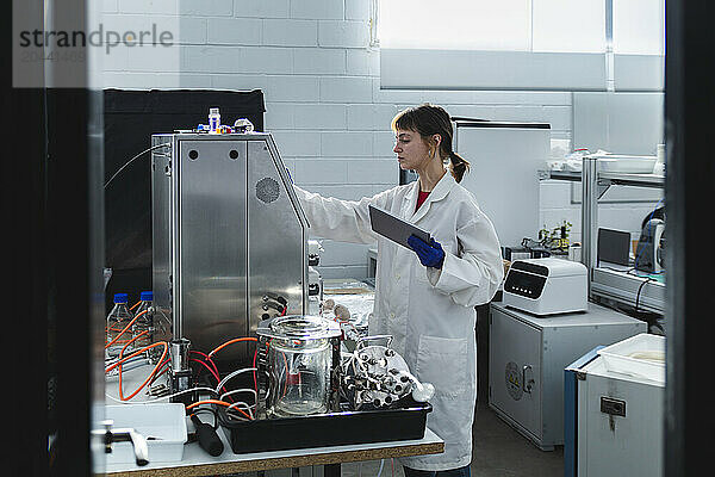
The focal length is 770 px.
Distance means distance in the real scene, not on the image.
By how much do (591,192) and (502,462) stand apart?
143 centimetres

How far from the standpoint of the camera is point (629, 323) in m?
3.45

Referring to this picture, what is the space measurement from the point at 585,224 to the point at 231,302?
2308 mm

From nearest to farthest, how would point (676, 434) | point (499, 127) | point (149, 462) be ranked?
point (676, 434)
point (149, 462)
point (499, 127)

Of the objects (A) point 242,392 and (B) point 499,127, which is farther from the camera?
(B) point 499,127

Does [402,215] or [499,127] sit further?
[499,127]

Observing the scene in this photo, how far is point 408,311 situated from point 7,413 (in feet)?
6.94

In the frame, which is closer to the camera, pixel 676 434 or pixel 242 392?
pixel 676 434

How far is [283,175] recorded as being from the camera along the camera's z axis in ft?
7.14

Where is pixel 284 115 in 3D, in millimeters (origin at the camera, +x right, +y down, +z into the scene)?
(-424, -713, 4426)

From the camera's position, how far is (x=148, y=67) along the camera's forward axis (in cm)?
418

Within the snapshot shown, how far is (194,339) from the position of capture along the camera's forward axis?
2135mm

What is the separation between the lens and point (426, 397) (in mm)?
1783

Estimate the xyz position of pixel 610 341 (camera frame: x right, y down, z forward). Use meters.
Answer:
(1.15, 0.47, 3.47)

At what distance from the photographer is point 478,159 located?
4.36 m

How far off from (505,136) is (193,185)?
8.81 feet

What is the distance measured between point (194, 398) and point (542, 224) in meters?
3.30

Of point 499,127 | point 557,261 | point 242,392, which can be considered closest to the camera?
point 242,392

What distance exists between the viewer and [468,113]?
4.70 meters

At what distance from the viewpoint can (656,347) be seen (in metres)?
2.88

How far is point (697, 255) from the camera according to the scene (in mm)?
506

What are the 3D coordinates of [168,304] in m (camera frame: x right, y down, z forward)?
(-0.54, 0.19, 2.19)

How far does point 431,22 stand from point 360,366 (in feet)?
10.4
